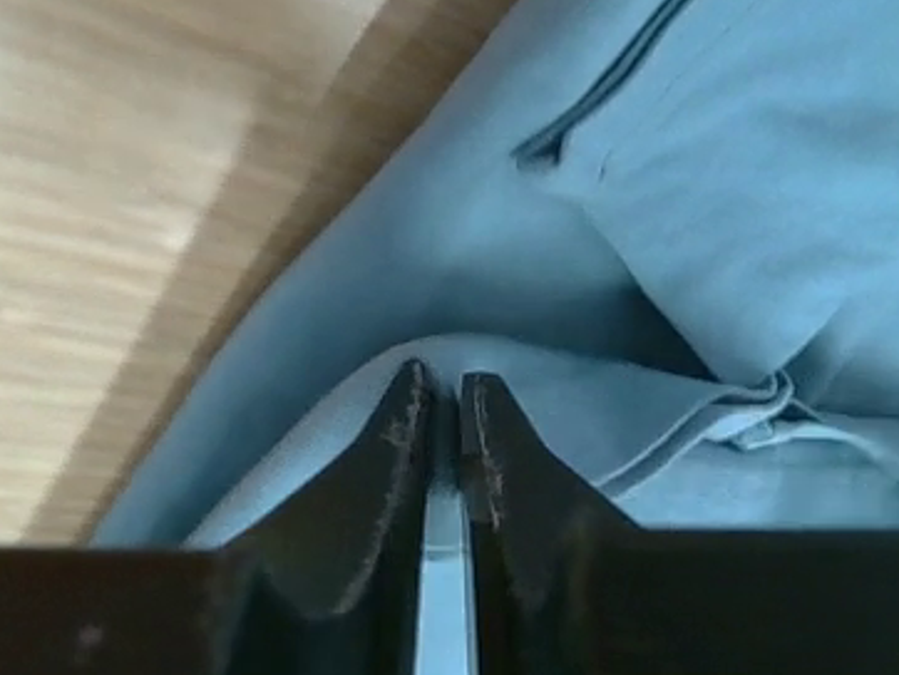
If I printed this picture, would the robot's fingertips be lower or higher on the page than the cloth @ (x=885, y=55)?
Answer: lower
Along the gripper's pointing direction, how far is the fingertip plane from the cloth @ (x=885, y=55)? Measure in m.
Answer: 0.065 metres
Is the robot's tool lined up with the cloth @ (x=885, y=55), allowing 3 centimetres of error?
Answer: no
